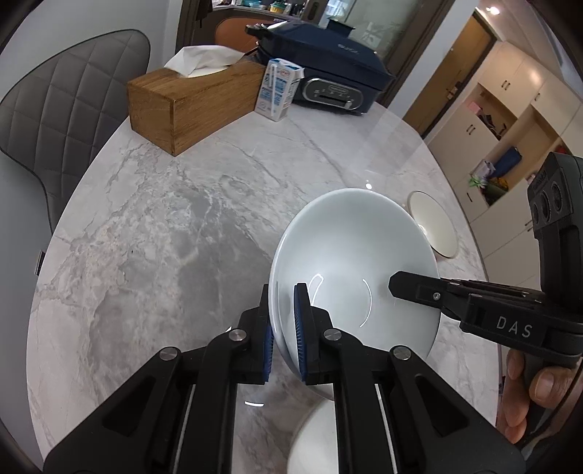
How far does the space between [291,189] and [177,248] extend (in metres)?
0.17

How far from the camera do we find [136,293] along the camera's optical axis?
176mm

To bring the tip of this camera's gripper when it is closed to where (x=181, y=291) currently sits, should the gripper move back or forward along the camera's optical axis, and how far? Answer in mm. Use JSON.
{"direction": "forward", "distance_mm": 63}

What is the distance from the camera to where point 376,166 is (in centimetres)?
40.7

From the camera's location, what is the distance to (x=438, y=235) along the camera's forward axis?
0.28 meters

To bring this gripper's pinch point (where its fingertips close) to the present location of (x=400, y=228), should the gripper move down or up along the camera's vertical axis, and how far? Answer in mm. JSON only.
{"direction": "up", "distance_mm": 38}

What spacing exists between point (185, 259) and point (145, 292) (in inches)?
2.11

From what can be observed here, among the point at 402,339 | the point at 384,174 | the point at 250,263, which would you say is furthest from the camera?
the point at 384,174

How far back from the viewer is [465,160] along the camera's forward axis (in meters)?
2.01

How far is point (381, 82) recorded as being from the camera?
1.355 ft

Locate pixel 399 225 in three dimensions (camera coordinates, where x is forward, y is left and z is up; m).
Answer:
(0.134, -0.075, 0.005)

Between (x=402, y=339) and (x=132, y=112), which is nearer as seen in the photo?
(x=402, y=339)

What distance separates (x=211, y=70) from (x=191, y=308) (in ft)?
1.04

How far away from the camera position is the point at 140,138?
0.27 metres

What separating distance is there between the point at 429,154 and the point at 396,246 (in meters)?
0.65

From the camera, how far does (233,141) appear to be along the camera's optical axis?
0.32 m

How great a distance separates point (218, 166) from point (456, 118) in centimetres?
334.4

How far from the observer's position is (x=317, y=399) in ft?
0.58

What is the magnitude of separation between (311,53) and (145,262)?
0.43 meters

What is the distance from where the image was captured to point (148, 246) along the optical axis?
20.3 centimetres

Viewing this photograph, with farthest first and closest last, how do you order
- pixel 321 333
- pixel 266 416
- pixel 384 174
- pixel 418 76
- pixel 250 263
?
1. pixel 418 76
2. pixel 384 174
3. pixel 250 263
4. pixel 266 416
5. pixel 321 333

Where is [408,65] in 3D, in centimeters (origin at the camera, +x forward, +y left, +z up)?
(111.5, -91.1, 122.9)

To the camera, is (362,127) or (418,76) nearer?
(362,127)

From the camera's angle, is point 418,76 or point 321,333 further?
point 418,76

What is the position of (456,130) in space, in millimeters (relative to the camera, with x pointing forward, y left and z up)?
(2095, -2284, 1360)

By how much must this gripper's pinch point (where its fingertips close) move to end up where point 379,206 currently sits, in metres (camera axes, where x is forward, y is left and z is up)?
(0.003, -0.060, 0.052)

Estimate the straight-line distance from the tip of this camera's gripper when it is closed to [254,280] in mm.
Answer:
97
